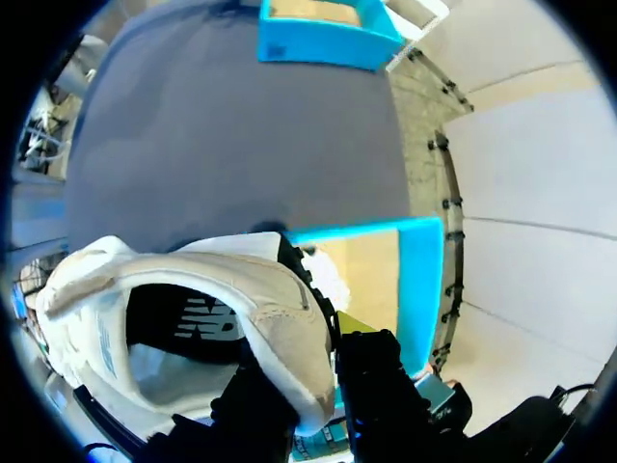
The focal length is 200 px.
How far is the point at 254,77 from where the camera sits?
32.4 centimetres

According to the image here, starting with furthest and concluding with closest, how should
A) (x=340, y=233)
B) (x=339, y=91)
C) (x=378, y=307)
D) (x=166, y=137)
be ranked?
(x=378, y=307), (x=339, y=91), (x=166, y=137), (x=340, y=233)

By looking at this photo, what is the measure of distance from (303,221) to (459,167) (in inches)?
61.61

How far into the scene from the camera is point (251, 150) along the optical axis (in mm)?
351

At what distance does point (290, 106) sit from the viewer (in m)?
0.357

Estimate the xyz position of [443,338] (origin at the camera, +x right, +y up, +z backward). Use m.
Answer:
(1.349, -1.117, -1.752)

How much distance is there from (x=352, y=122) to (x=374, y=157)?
0.307ft

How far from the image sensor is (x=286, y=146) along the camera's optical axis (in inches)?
14.50

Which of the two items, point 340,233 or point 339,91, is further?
point 339,91

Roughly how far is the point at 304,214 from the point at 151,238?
0.332 m

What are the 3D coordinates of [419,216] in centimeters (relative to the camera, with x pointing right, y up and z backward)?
(74.0, 15.7, -141.0)

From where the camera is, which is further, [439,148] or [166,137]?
[439,148]

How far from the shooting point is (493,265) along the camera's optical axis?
1.182 metres

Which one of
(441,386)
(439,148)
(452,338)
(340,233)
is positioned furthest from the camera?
(452,338)

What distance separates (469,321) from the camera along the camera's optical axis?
4.763ft

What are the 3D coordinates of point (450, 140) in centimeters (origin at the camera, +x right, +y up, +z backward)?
(105.5, 79.5, -128.4)

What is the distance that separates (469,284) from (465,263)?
0.645 ft

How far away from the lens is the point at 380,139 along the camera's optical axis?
420 millimetres

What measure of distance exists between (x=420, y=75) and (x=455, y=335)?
8.647ft

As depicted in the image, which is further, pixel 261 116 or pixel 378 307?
pixel 378 307

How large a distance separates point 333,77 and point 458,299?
81.50 inches

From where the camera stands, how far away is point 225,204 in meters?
0.351

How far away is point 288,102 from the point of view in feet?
1.165
